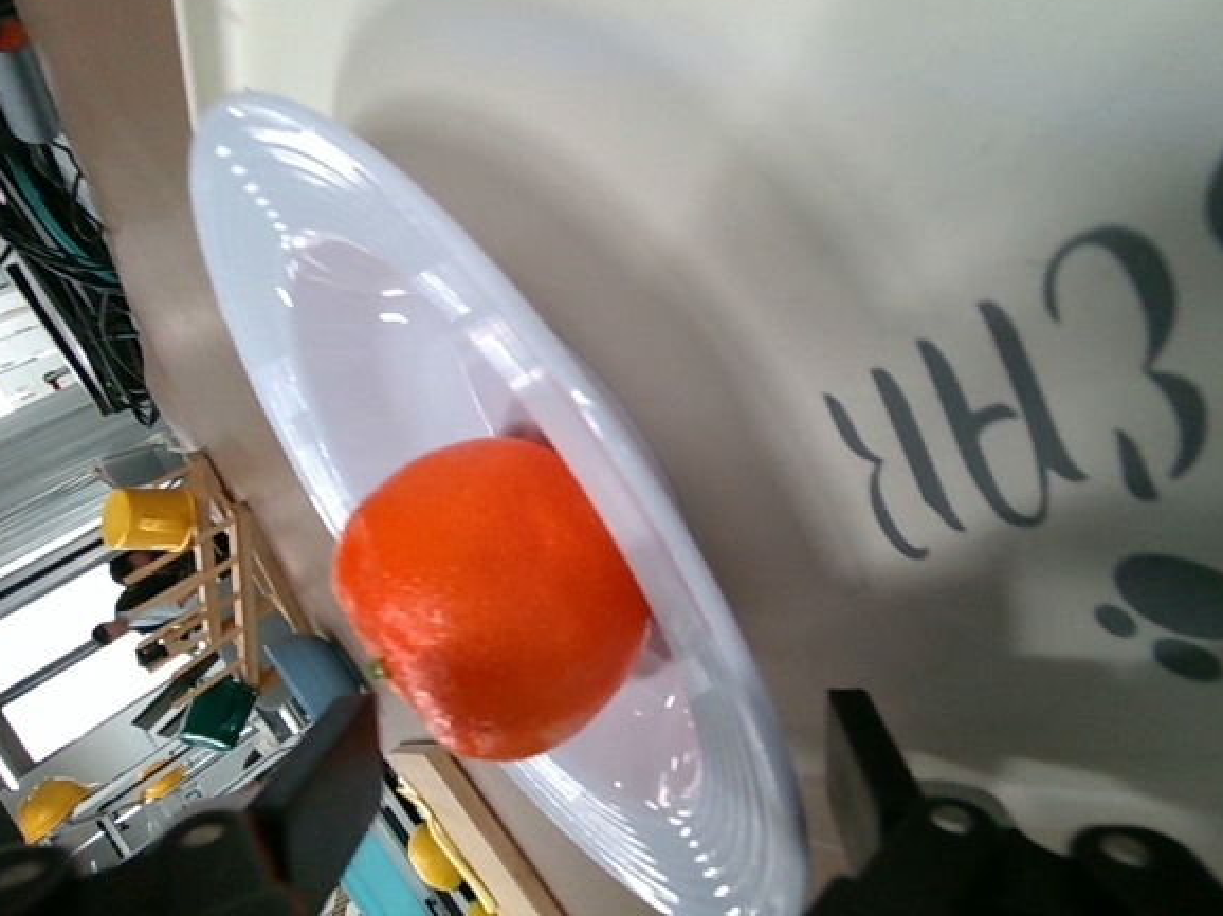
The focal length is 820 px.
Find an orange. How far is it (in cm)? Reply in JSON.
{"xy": [491, 597], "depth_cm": 16.0}
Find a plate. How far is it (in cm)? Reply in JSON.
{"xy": [318, 282], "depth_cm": 22.2}
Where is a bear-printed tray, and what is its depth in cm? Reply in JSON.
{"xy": [824, 115], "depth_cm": 10.4}
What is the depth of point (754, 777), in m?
0.151
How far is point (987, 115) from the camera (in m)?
0.089
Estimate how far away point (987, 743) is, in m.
0.141
